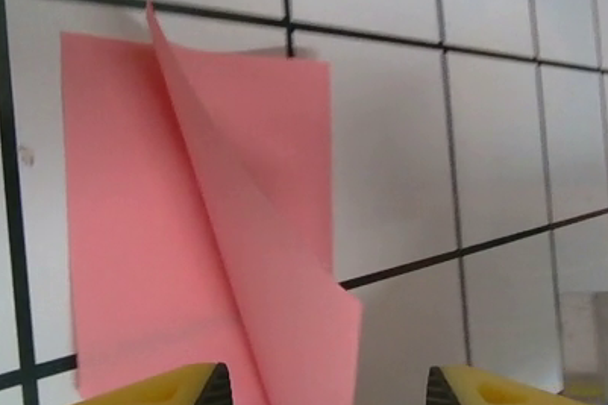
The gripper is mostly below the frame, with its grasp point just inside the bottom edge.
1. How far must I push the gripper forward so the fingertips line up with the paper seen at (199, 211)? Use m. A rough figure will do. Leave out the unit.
0.10
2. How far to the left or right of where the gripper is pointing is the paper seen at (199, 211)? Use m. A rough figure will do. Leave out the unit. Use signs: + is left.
+0.04
